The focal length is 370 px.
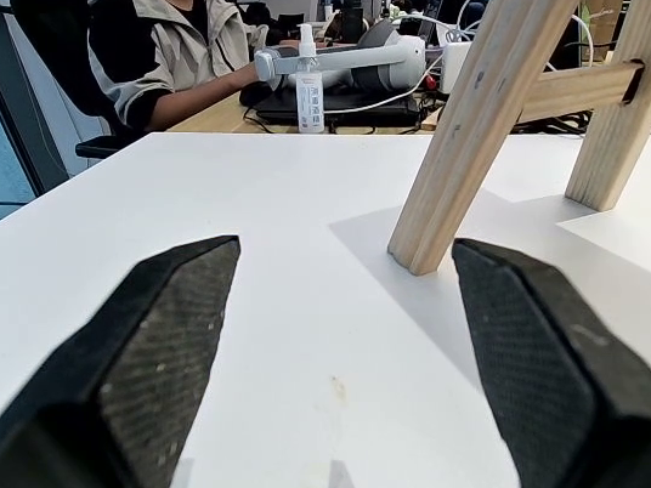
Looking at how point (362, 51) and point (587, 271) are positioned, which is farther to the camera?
point (362, 51)

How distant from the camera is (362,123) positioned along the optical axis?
57.3cm

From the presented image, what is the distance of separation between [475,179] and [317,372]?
13.0cm

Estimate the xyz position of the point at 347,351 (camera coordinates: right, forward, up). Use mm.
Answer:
(11, 186, -54)

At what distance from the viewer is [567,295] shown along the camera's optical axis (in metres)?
0.062

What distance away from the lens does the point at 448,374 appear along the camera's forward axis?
17.0cm

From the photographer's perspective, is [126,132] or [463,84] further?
[126,132]

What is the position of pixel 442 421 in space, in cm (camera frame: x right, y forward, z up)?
(4.9, 15.2, -7.4)

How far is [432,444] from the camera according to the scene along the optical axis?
144 millimetres

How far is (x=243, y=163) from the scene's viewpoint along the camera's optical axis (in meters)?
0.422

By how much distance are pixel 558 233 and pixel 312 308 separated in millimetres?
193

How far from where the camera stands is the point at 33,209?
13.48 inches

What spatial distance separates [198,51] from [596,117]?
1011mm

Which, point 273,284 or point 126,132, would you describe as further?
point 126,132

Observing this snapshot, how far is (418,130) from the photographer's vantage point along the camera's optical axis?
0.542 m

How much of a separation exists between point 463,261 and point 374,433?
93 mm

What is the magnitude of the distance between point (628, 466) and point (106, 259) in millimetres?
294

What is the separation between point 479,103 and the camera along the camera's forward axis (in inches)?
7.13

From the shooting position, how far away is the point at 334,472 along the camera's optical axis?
13.8 centimetres

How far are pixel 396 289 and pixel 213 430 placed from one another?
122 millimetres

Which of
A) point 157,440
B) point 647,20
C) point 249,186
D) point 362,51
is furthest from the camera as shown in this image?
point 362,51

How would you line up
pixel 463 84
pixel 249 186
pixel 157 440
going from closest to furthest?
pixel 157 440 → pixel 463 84 → pixel 249 186

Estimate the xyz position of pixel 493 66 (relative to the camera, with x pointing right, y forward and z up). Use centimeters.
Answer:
(8.2, 17.3, 8.6)
